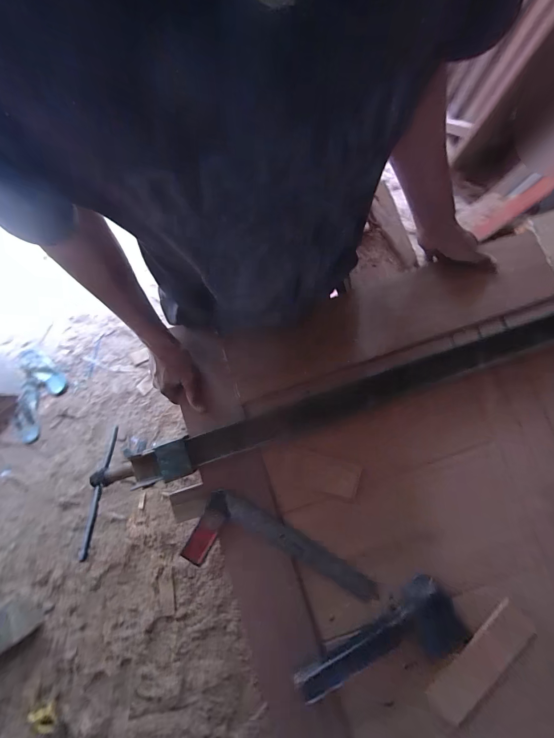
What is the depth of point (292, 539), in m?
0.47
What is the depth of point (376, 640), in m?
0.43
